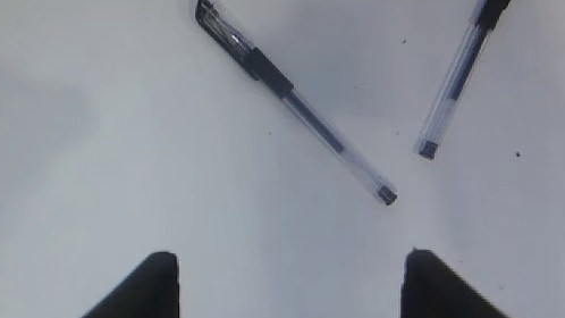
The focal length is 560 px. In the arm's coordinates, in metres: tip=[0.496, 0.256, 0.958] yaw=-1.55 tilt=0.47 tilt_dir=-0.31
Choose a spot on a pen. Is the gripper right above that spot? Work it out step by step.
Pen: pixel (254, 63)
Where the gripper would land: (231, 227)
Offset right in the image: about 0.011 m
Offset up in the image: about 0.088 m
Image right, in the arm's axes = (cos(yaw), sin(yaw)) = (cos(-1.55), sin(-1.55)) = (0.021, -1.000)
Image up, in the arm's axes = (-sin(yaw), cos(yaw)) = (1.000, 0.021)
Move = offset right * image right + offset up * image up = 0.011 * (0.021, -1.000) + 0.088 * (1.000, 0.021) = (0.088, -0.009) m
Target = tip + move = (0.496, 0.256) + (0.088, -0.009) = (0.584, 0.247) m
Length of the move = sqrt(0.088^2 + (-0.009)^2) = 0.088 m
Lined up (within 0.02 m)? 0.088 >= 0.02, so no
